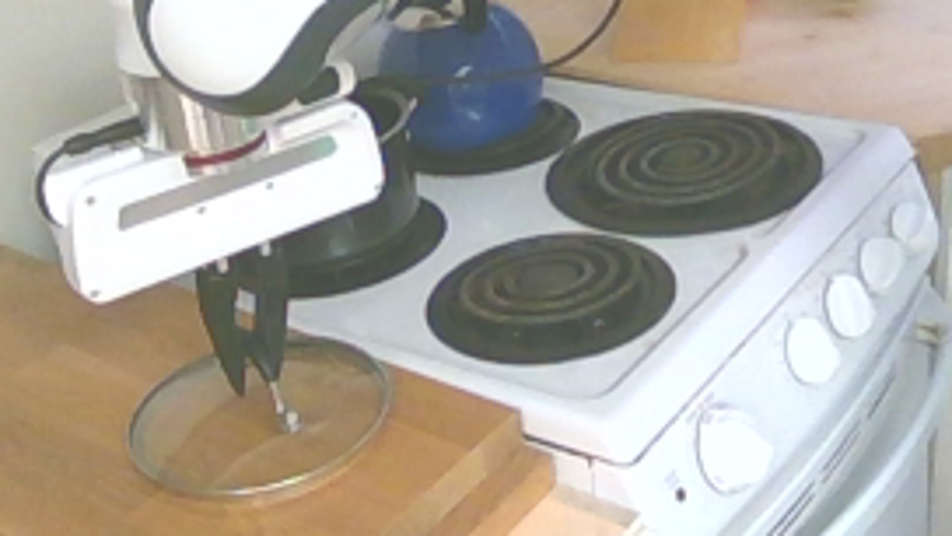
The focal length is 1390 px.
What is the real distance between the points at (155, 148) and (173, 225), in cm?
4.9
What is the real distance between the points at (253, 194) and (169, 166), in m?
0.057
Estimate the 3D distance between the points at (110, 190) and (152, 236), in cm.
3.9
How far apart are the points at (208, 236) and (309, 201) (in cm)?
6.7
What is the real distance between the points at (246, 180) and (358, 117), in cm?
7.8
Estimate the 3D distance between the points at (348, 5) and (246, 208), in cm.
23.4
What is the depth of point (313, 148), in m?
0.856
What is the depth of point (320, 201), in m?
0.865
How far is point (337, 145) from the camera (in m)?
0.863
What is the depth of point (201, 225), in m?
0.822
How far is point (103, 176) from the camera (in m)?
0.781
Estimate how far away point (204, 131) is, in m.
0.785
